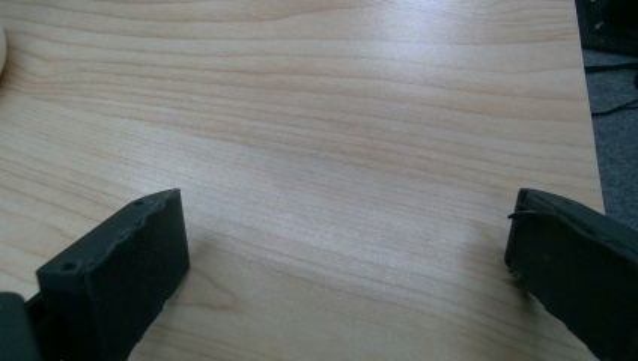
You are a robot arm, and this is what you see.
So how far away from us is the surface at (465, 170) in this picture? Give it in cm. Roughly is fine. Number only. 11
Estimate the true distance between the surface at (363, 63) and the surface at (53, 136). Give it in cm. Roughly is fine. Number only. 12
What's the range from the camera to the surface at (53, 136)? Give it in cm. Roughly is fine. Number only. 11
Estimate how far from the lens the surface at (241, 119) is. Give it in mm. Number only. 117
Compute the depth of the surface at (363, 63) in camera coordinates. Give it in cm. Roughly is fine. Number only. 13
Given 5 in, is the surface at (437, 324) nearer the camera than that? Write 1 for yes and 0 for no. 1
